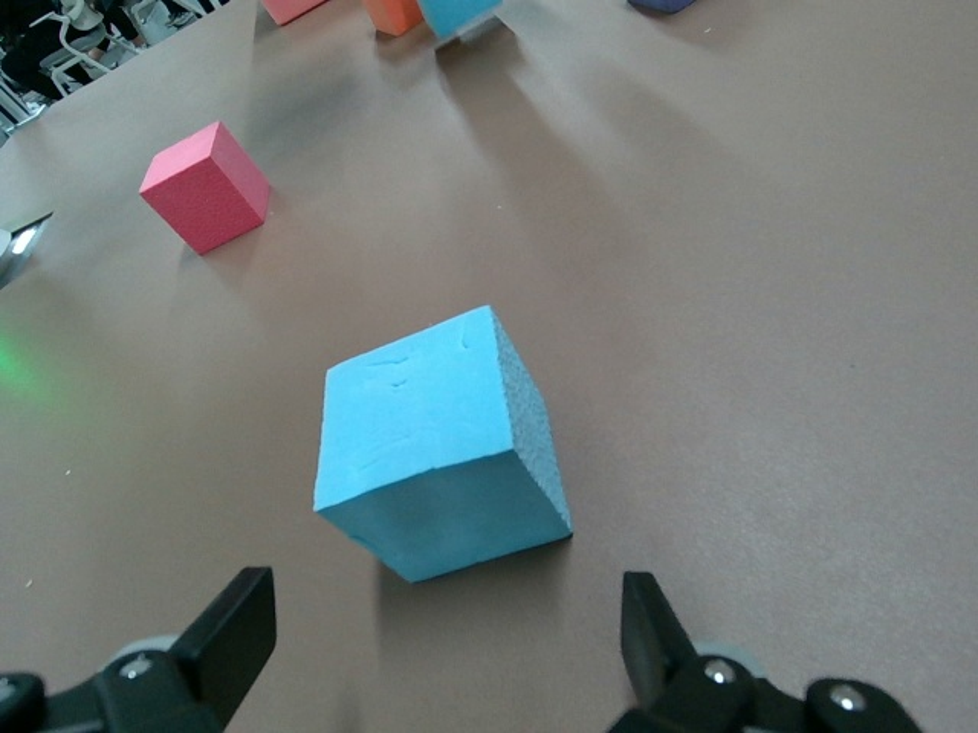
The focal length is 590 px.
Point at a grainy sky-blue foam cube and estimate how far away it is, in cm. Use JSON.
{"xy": [439, 477], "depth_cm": 16.8}
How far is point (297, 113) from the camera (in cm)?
55.8
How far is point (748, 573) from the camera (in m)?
0.174
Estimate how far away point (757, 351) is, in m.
0.219
